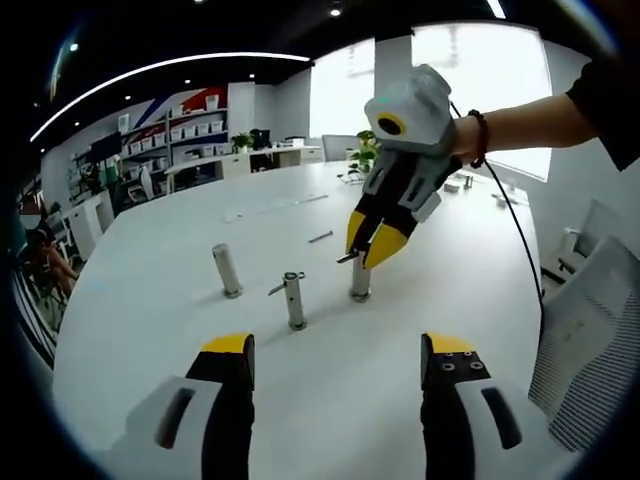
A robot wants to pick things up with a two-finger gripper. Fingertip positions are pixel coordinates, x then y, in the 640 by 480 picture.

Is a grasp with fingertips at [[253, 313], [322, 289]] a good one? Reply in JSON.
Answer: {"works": true}

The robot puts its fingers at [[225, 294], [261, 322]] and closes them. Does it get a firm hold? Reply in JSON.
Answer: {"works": false, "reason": "misses"}

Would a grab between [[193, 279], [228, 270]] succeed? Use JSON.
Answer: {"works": false, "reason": "finger_hits_object"}

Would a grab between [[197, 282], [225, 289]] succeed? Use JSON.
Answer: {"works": false, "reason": "misses"}

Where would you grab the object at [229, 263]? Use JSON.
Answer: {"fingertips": [[208, 273], [244, 266]]}

